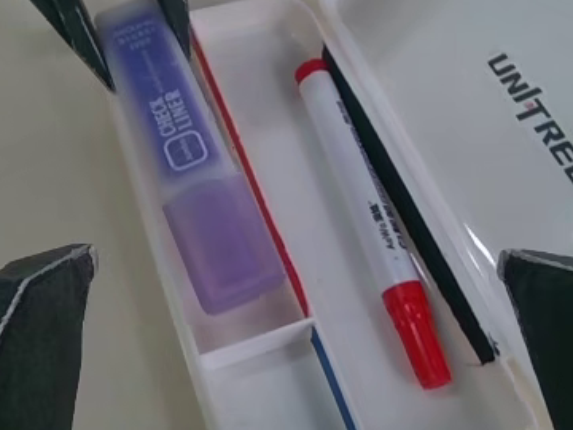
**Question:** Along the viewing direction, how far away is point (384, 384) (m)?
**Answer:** 0.193 meters

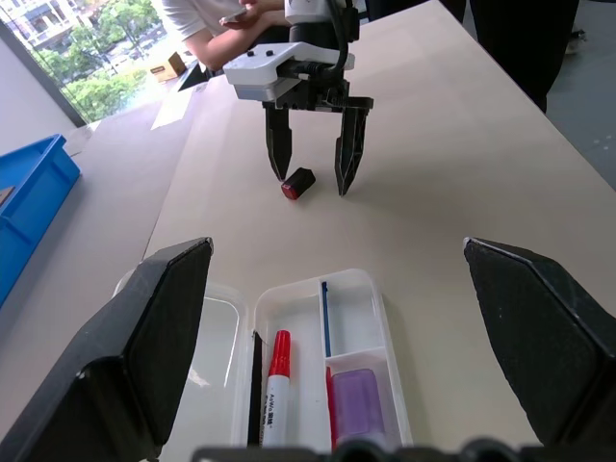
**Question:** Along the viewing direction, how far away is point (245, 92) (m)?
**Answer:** 0.271 meters

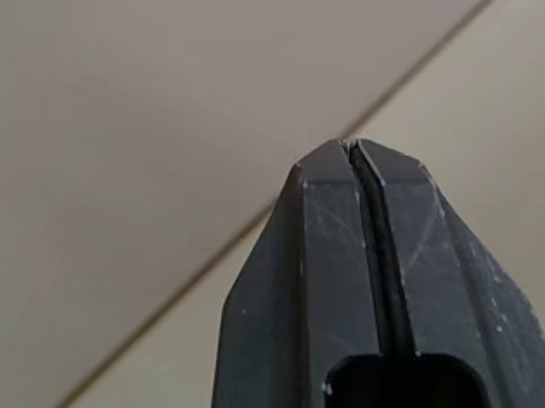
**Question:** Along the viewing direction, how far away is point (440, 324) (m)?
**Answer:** 0.065 meters

